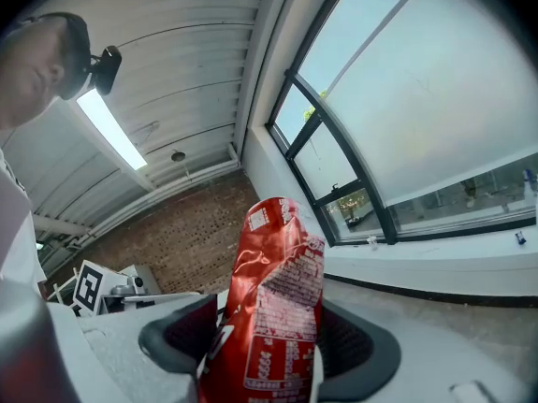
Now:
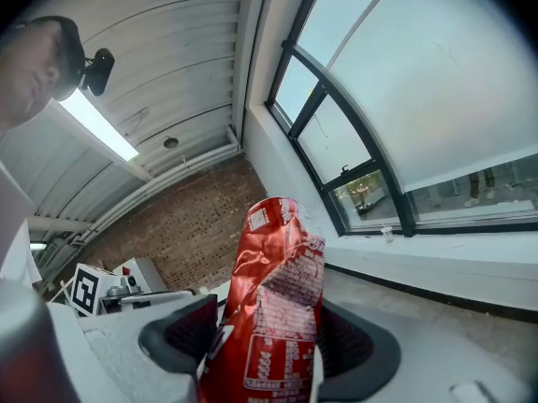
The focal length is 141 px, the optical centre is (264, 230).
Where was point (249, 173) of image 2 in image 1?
[247, 188]
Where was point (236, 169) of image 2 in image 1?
[235, 184]
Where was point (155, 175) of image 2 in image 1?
[158, 185]
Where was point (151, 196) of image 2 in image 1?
[152, 206]
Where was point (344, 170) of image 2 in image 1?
[335, 188]
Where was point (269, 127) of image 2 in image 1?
[269, 147]
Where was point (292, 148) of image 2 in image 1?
[288, 167]
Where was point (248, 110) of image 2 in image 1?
[250, 130]
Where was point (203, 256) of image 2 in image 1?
[201, 266]
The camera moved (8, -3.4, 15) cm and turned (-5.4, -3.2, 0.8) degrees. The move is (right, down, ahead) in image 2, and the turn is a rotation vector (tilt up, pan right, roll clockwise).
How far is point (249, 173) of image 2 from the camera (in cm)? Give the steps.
Same point in image 1: (247, 188)
Lens distortion: small
Without the rotation = (247, 188) rotated by (5.4, 3.2, -0.8) degrees = (254, 174)
Disparity in x = 254 - 249 = 5 px, too small to triangulate
Estimated depth ≈ 263.3 cm
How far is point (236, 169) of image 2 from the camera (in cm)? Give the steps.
Same point in image 1: (235, 184)
Lens distortion: small
Without the rotation = (235, 184) rotated by (5.4, 3.2, -0.8) degrees = (241, 170)
Disparity in x = 241 - 236 = 5 px, too small to triangulate
Estimated depth ≈ 258.2 cm
